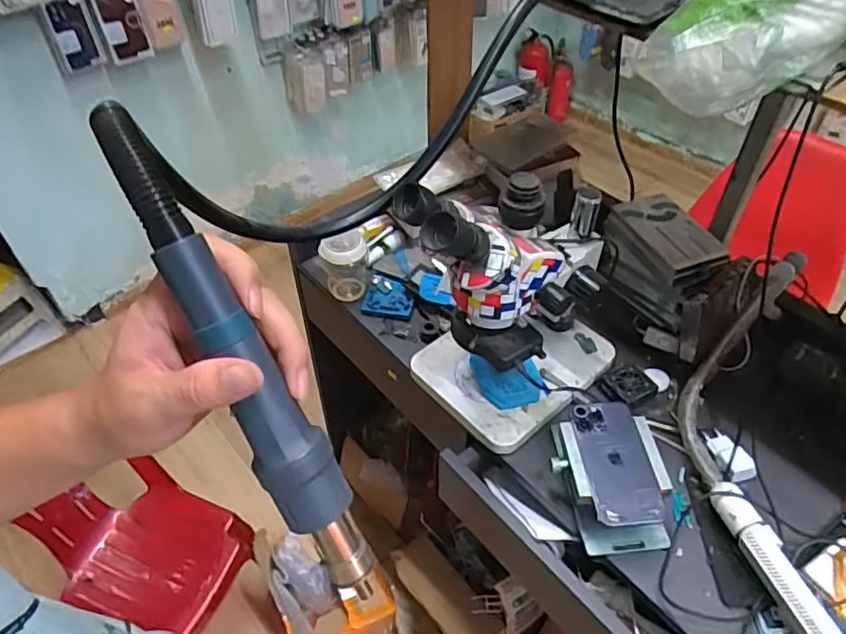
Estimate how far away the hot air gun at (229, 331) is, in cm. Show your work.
Endpoints: (113, 100), (356, 586)
Real span ≈ 28.6 cm
Span in pixels = sqrt((356 - 113)^2 + (586 - 100)^2) = 543 px
Focal length ≈ 590 px
Depth = focal length * real span / span in pixels = 590 * 28.6 / 543 = 31.1 cm
